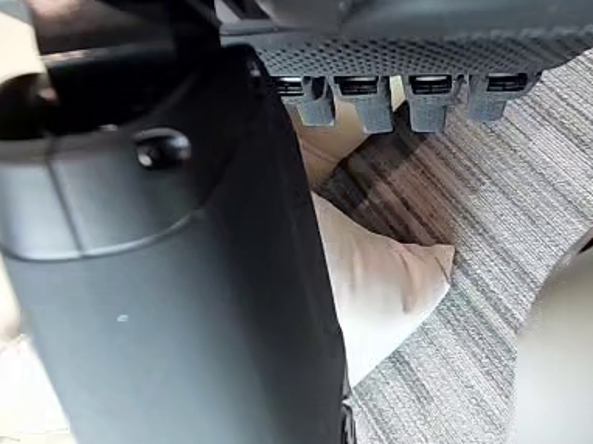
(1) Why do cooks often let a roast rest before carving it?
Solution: Resting lets the juices settle back through the meat, so less runs out when it is cut.
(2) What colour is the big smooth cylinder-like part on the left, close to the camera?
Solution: Black or dark grey
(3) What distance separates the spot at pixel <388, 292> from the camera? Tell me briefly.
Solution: I'd estimate 54 centimeters.
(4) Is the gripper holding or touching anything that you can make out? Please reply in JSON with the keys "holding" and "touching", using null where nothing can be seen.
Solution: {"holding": null, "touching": null}
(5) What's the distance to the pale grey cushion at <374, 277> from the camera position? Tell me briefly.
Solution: The camera is 53 centimeters from the pale grey cushion at <374, 277>.
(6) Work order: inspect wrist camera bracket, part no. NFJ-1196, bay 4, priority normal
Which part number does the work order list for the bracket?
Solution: NFJ-1196
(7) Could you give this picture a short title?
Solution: Robot Hardware Above a Striped Carpet
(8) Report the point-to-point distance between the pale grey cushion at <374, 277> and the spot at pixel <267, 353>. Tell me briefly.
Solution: Somewhere around 48 centimeters.
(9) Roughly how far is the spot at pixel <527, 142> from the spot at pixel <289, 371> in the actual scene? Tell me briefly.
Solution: Best guess: 58 centimeters.
